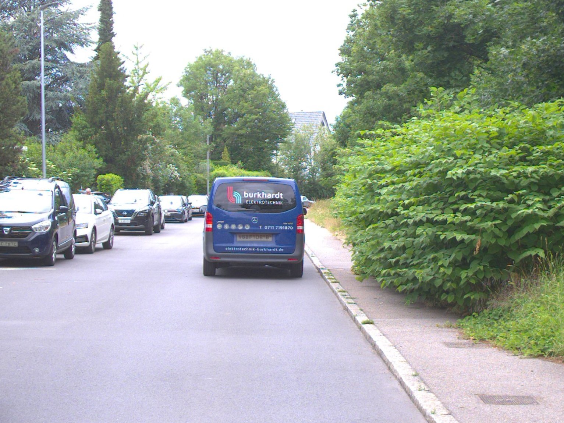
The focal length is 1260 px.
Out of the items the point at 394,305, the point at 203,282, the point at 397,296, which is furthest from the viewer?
the point at 203,282

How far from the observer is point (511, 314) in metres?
13.5

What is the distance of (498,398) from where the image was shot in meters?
9.29

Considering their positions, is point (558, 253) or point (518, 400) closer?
point (518, 400)

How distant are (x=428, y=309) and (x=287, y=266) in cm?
638

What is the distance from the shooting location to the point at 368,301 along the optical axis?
17.8 metres

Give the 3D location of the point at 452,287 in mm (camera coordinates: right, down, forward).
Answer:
(1978, 877, 14595)

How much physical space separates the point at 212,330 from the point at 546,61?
334 inches

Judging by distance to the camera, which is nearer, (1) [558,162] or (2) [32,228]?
(1) [558,162]

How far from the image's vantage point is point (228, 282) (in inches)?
871

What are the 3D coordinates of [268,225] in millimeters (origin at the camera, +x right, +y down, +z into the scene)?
(-232, 239, 22215)

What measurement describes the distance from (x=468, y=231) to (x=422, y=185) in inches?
97.6

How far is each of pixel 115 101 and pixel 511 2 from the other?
46888 millimetres

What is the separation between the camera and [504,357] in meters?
11.6

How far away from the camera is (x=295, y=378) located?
10.7 meters

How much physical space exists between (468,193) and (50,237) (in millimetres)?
12697

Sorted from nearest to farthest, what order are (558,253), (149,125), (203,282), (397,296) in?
(558,253)
(397,296)
(203,282)
(149,125)

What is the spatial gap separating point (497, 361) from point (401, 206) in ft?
15.8

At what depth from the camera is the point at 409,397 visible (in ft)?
32.0

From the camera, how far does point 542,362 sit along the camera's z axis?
11.2 m

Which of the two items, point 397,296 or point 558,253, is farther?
point 397,296

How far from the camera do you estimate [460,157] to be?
14.5 m

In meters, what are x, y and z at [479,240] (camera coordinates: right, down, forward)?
(2.12, 0.31, 13.53)
